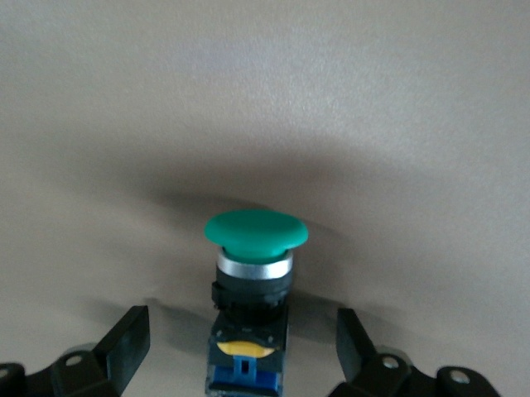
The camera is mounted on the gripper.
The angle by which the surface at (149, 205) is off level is 0°.
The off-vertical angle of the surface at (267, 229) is 18°.
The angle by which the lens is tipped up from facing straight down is 11°.
